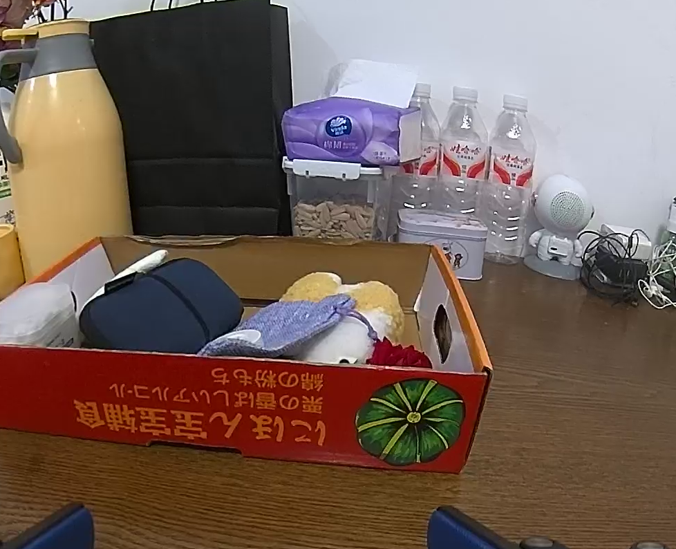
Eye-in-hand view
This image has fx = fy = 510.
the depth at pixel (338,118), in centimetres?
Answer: 55.4
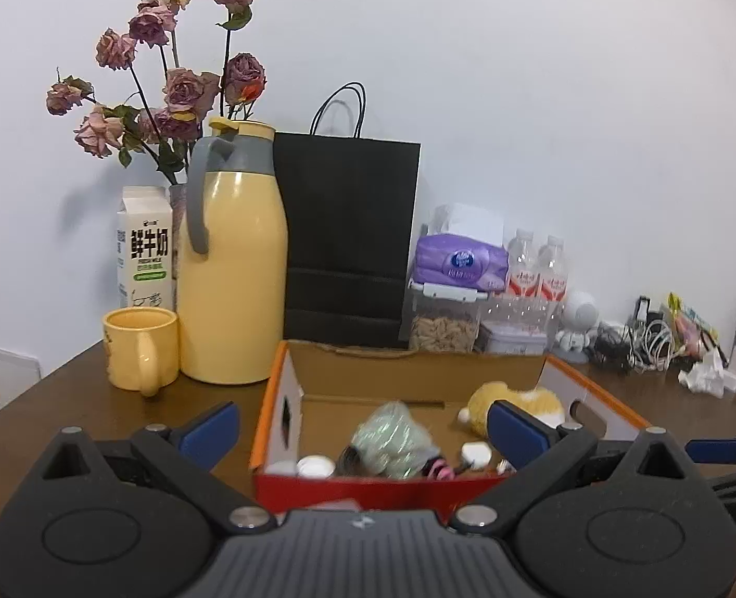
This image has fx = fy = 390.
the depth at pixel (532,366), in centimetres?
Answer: 45.7
